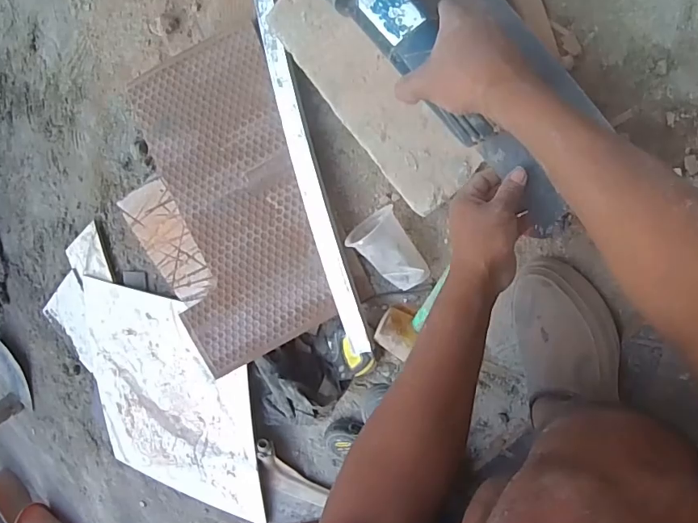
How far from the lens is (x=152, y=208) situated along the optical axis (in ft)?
2.156

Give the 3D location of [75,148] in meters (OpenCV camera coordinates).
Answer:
(-0.529, -0.202, 0.820)

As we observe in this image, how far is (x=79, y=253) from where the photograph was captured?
2.810 ft

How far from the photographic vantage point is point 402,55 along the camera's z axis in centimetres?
38.8

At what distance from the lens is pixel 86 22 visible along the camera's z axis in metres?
0.733

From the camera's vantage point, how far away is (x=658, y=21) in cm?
40.5

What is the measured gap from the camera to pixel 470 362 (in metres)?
0.395

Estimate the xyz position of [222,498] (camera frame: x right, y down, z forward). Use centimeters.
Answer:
(-25.5, 43.0, 83.0)

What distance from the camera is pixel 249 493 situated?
0.783 metres

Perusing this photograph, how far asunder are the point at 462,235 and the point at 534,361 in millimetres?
192

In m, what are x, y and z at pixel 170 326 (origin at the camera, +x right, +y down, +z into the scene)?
(-0.295, 0.103, 0.770)

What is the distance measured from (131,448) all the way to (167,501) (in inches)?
5.77

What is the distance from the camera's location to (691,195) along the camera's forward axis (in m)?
0.242

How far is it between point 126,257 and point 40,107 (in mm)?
407

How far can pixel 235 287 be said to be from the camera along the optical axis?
0.628 metres
